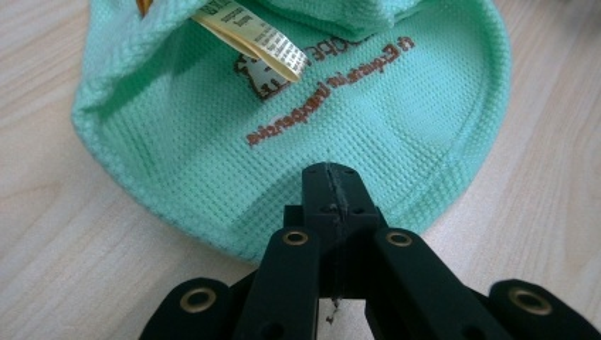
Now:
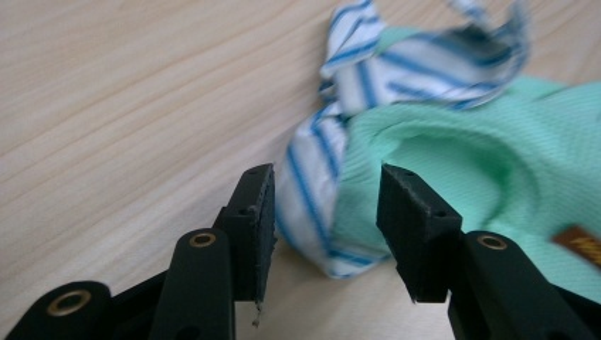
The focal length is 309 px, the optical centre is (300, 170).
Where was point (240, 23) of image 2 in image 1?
out of view
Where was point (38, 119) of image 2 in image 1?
out of view
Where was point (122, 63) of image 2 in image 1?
out of view
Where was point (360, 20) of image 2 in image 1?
out of view
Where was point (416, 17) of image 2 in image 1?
out of view
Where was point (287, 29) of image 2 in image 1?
out of view
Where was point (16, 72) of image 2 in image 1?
out of view
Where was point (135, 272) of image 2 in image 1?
out of view
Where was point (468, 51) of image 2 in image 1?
out of view
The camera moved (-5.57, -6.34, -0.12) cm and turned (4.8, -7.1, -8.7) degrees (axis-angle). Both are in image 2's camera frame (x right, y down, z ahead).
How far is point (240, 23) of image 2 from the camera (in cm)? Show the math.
Same point in image 1: out of view, so can't triangulate
Depth by eye ≈ 17.5 cm
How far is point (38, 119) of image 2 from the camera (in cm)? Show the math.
Same point in image 1: out of view, so can't triangulate
Depth by eye ≈ 14.0 cm
